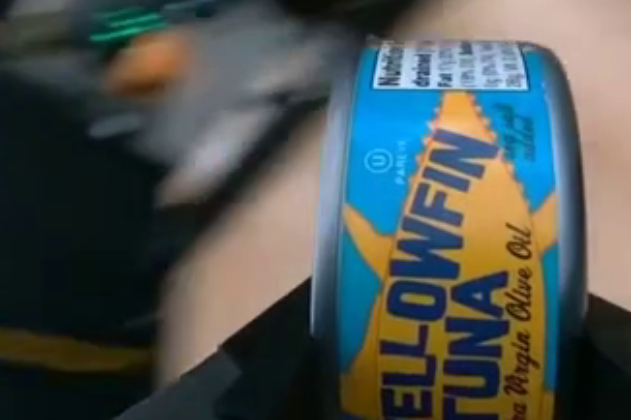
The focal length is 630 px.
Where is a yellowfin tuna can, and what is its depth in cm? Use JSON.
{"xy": [453, 281], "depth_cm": 7.5}
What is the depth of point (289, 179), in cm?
63.5
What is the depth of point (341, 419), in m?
0.078
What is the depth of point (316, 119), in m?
0.641
